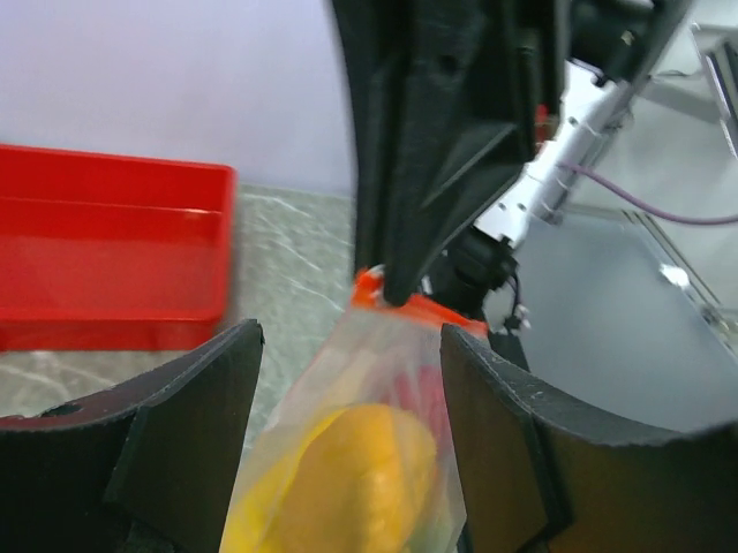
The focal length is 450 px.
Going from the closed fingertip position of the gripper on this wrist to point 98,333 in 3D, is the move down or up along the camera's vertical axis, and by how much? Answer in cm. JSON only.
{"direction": "down", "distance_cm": 3.8}

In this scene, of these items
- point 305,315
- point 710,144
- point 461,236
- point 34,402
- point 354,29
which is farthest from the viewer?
point 710,144

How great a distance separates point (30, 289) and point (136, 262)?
0.118 meters

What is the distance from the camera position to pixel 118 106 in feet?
2.315

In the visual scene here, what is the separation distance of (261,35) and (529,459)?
2.358ft

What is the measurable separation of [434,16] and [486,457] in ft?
0.378

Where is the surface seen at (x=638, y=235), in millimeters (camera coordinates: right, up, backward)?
(555, 90, -917)

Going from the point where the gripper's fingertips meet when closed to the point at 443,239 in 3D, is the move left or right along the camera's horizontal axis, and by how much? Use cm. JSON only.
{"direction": "right", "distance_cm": 3.5}

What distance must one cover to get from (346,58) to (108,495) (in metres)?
0.135

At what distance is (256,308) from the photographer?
57.6 cm

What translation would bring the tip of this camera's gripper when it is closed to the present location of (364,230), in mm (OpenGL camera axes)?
(5, 35, -9)

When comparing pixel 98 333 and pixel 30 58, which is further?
pixel 30 58

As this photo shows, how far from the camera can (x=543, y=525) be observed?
0.065 m

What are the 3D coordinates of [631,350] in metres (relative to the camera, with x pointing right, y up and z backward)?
(0.392, -0.106, -0.665)

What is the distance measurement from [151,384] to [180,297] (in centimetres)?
50.9

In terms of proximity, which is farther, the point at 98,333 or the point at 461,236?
the point at 461,236

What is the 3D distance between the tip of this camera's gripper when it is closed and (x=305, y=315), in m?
0.443

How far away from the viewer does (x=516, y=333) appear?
63.7 cm

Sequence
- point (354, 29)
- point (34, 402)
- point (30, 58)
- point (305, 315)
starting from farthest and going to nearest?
point (30, 58), point (305, 315), point (34, 402), point (354, 29)

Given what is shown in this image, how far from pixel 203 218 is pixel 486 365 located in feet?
2.096

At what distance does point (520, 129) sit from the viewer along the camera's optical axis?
0.542 ft

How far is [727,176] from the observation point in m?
0.918

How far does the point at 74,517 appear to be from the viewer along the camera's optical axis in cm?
6.1

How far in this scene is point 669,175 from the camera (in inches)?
36.06

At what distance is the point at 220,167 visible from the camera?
642 millimetres

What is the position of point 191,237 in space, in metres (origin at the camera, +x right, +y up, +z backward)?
(-0.250, 0.059, -0.642)

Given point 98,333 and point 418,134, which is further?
point 98,333
